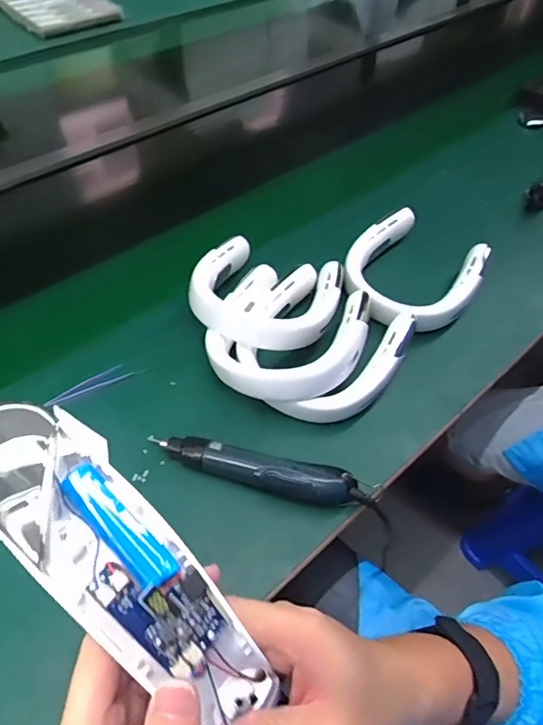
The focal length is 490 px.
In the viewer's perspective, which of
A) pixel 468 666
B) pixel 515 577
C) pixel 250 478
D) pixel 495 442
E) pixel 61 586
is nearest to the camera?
pixel 61 586

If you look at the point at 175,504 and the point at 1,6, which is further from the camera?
the point at 1,6

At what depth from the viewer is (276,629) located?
0.244m

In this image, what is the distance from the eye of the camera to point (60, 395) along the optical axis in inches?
23.19

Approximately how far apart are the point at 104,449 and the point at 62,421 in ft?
0.204

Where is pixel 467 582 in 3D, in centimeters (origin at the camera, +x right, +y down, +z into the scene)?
(55.1, 61.5, 138.4)

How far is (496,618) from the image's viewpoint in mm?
365

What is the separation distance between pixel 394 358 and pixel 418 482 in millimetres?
1011

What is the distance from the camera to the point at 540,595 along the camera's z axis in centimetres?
37.4

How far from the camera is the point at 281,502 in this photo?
0.533 meters

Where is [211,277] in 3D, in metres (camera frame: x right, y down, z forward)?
(-0.079, -0.111, 0.643)

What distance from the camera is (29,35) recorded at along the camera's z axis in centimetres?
127.7

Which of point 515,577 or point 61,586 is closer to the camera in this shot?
point 61,586

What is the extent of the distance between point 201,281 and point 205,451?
0.709 feet

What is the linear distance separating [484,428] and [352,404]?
1.421 feet

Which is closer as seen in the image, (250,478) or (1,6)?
(250,478)

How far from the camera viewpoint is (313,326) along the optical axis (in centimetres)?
63.8

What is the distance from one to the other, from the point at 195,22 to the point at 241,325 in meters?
1.889

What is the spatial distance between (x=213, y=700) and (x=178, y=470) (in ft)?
1.068

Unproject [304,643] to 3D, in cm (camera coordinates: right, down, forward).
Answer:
(1.6, 13.9, 24.4)

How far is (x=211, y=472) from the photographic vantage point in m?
0.541

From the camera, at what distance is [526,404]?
95.5 centimetres

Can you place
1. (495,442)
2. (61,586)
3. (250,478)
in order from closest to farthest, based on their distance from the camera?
(61,586), (250,478), (495,442)
